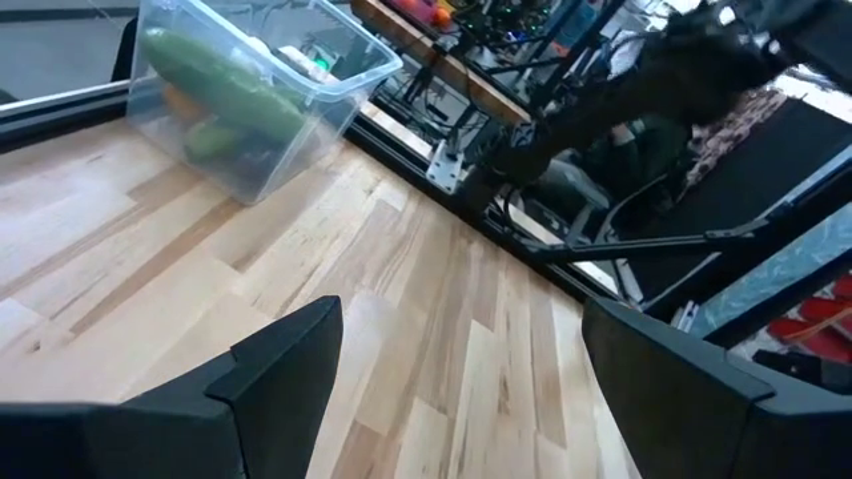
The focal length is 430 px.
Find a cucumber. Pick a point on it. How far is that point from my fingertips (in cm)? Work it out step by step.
Where the fingertips would meet: pixel (468, 318), depth ≈ 11.0 cm
Cucumber: pixel (232, 91), depth ≈ 36.2 cm
Ahead = object depth − fingertip depth = 36.2 − 11.0 = 25.2 cm
Right of the fingertips ≈ -17.6 cm
Down from the fingertips ≈ -14.8 cm
Distance = √(ahead² + right² + down²) = √(25.2² + (-17.6)² + (-14.8)²) = 34.1 cm
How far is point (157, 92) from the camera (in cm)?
38.0
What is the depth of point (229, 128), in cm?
38.1
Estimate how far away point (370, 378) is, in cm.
36.1
